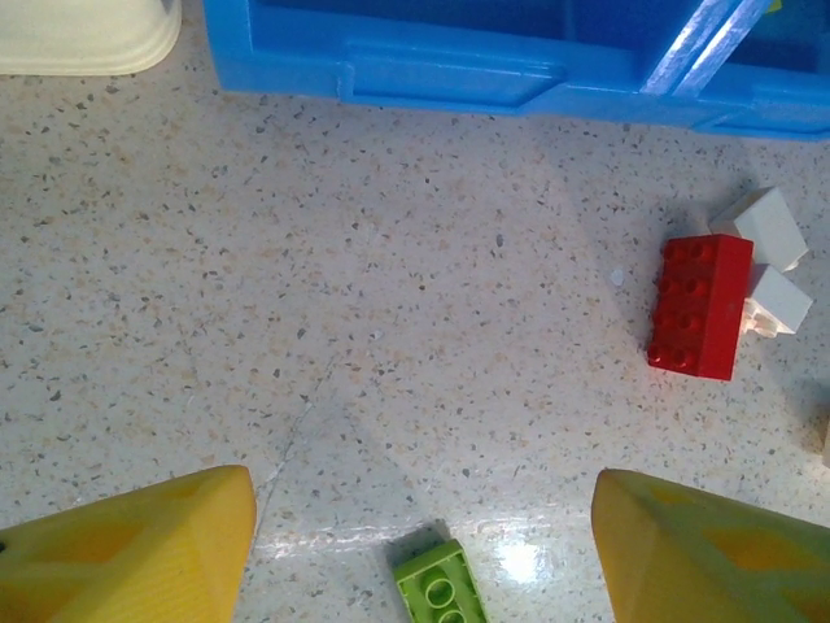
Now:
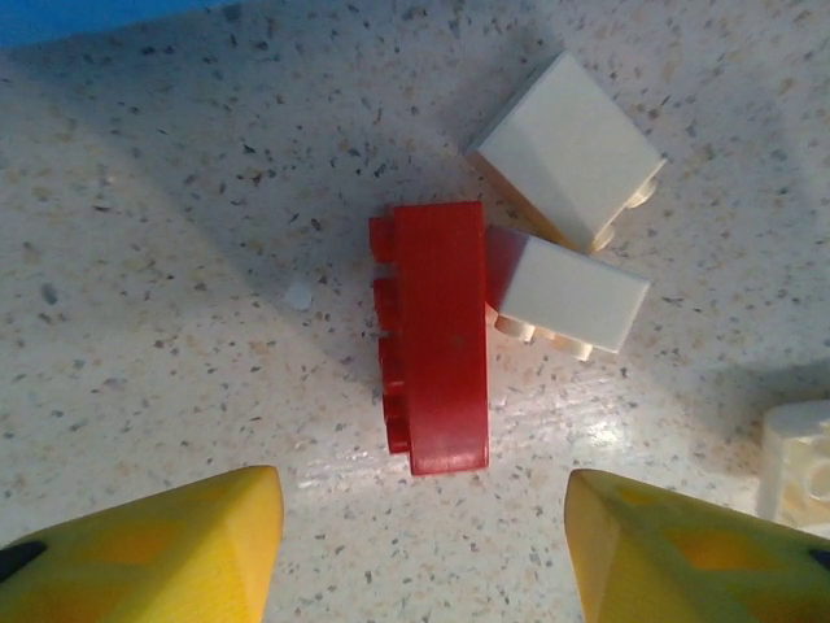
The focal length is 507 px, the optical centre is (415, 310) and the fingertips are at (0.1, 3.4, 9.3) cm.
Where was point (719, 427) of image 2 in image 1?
[800, 415]
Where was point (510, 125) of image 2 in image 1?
[749, 213]
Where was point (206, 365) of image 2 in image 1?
[562, 304]
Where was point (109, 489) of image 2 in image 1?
[485, 370]
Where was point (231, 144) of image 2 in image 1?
[609, 188]
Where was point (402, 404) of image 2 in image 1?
[683, 341]
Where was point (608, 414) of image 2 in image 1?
[748, 391]
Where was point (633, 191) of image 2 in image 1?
[793, 260]
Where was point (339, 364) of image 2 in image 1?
[626, 322]
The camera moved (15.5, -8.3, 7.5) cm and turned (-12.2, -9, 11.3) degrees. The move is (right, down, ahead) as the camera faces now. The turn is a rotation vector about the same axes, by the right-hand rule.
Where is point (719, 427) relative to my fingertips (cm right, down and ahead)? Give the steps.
Match in image 1: (800, 415)
Lens distortion: small
Without the rotation = (800, 415) rotated by (12.2, 9, -11.3) degrees = (945, 217)
Parallax in x = 945 - 719 = 226 px
Pixels from centre = 945 - 415 = 530 px
Depth = (focal length * move right - pixels from centre * move ahead) / parallax = (507 * 15.5 - 530 * 7.5) / 226 = (7858.5 - 3975) / 226 = 3883.5 / 226 = 17.2 cm
Right of the camera: about 10.5 cm
Down from the camera: about 4.0 cm
Offset = (right, down, depth) - fingertips = (10.5, 4.0, 17.2) - (0.1, 3.4, 9.3) = (10.4, 0.6, 7.9) cm
Between the fingers? no
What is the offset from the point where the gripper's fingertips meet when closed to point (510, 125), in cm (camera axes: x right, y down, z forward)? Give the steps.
Match in image 1: (749, 213)
Lens distortion: small
Without the rotation = (749, 213) rotated by (12.2, 9, -11.3) degrees = (871, -17)
Parallax in x = 871 - 510 = 361 px
Pixels from centre = 871 - 415 = 456 px
Depth = (focal length * move right - pixels from centre * move ahead) / parallax = (507 * 15.5 - 456 * 7.5) / 361 = (7858.5 - 3420) / 361 = 4438.5 / 361 = 12.3 cm
Right of the camera = (x - centre x) * depth / focal length = (510 - 415) * 12.3 / 507 = 2.3 cm
Down from the camera = (y - centre y) * depth / focal length = (125 - 310) * 12.3 / 507 = -4.5 cm
Offset = (right, down, depth) - fingertips = (2.3, -4.5, 12.3) - (0.1, 3.4, 9.3) = (2.2, -7.9, 3.0) cm
Between the fingers? no
